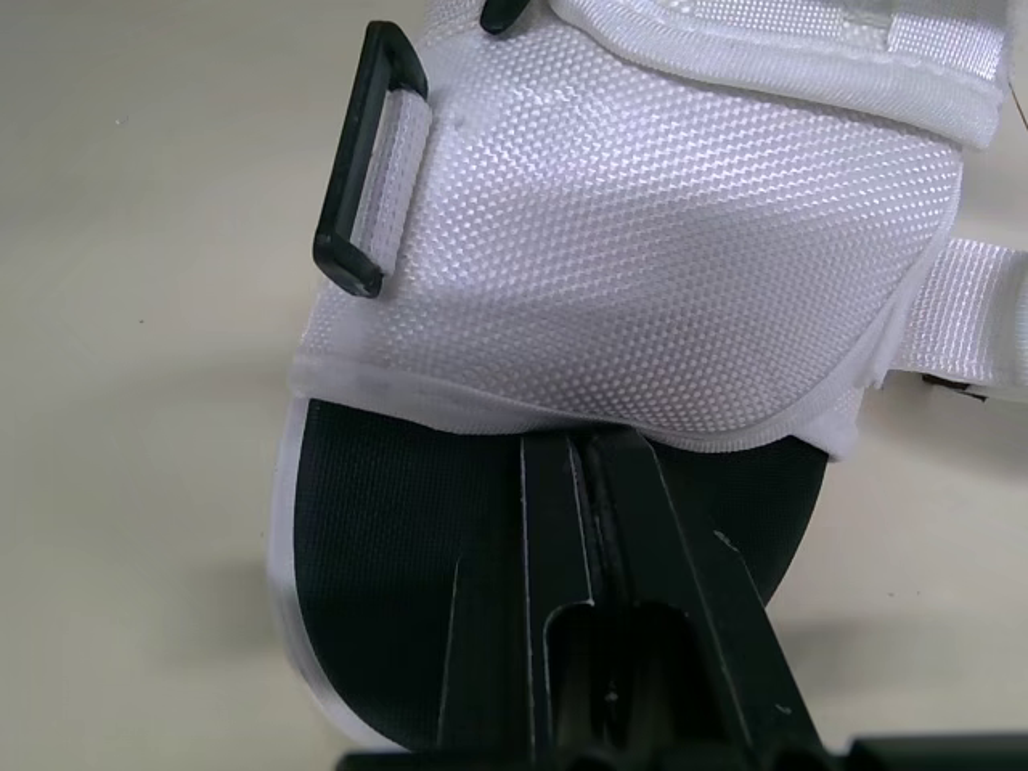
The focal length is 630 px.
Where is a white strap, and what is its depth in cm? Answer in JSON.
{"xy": [969, 320], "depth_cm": 10.9}
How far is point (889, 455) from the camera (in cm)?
14.4
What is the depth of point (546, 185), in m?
0.085
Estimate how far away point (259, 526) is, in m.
0.101
